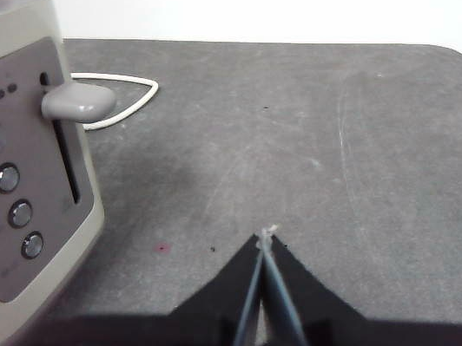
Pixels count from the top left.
Question: Report the distance the grey button lever seen at column 80, row 101 lies ahead of the fingertips along the gripper's heading. [cm] Answer in a sentence.
Answer: The approach-axis offset between the TCP and the grey button lever seen at column 80, row 101 is 8.2 cm.

Question: does the gripper need to shift left to line up with the grey button lever seen at column 80, row 101
Answer yes or no.
Answer: Yes.

